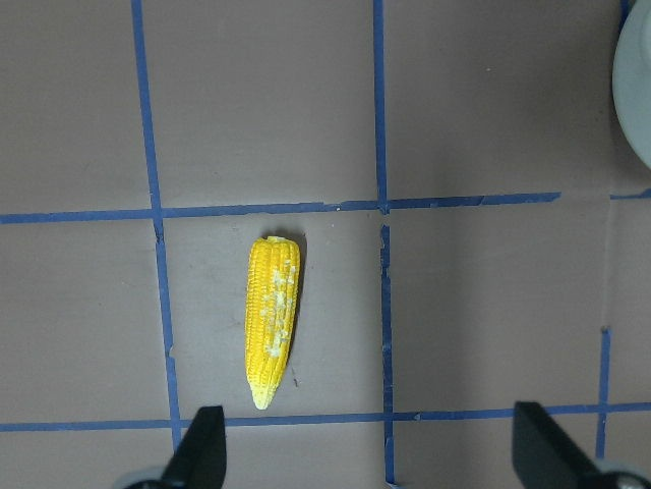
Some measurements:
Question: Compute the depth of the point at (317, 326) in camera coordinates. (in millimetres) Just the number.
Answer: 519

Question: Report the depth value at the corn at (272, 321). (in millimetres) Just the number.
Answer: 473

Question: What's the z-distance of the point at (553, 272) from the camera? (in millimetres) Just the number.
Answer: 507

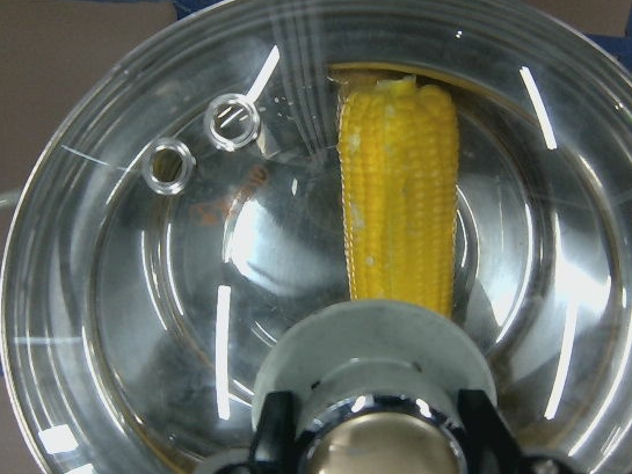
Question: Compute the depth of the lid at (114, 332) in camera coordinates. (in millimetres) Just the number.
Answer: 217

Question: Report the depth value at the corn at (397, 204). (in millimetres) Just the number.
Answer: 218

Question: What's the z-distance of the point at (595, 67) from the camera? (in millimetres) Just the number.
Answer: 178

